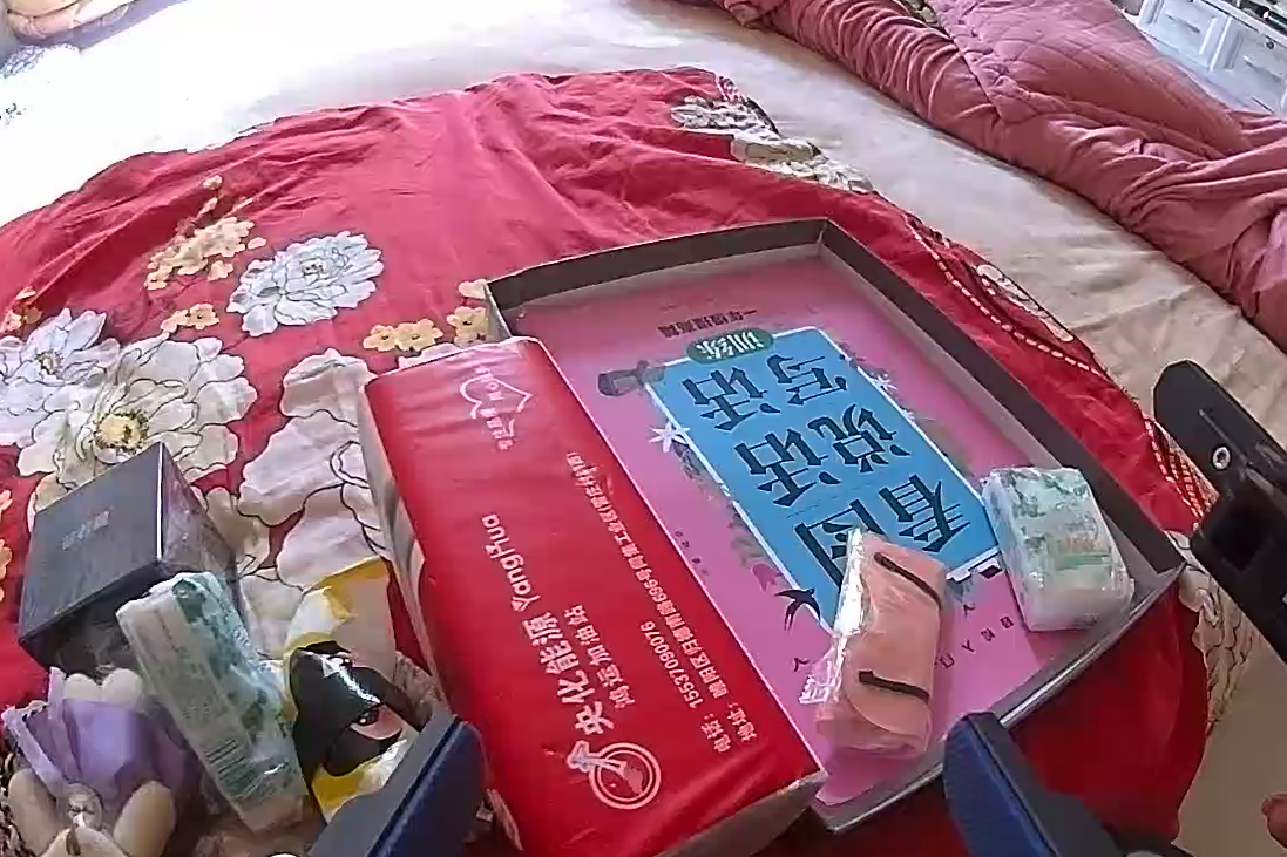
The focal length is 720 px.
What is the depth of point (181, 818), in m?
0.167
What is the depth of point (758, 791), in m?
0.159
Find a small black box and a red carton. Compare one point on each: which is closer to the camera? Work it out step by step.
Small black box: pixel (136, 528), depth ≈ 19.5 cm
Red carton: pixel (644, 761), depth ≈ 15.9 cm
Depths: 15.9 < 19.5
Closer: red carton
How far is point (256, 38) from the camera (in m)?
0.746
